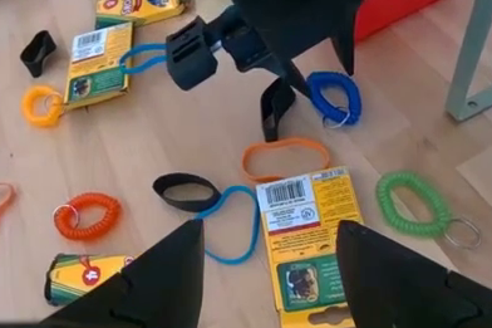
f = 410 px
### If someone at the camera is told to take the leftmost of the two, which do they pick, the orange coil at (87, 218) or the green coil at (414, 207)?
the orange coil

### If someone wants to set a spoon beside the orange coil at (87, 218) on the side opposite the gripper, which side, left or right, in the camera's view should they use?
left

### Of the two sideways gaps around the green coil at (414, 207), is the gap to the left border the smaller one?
no

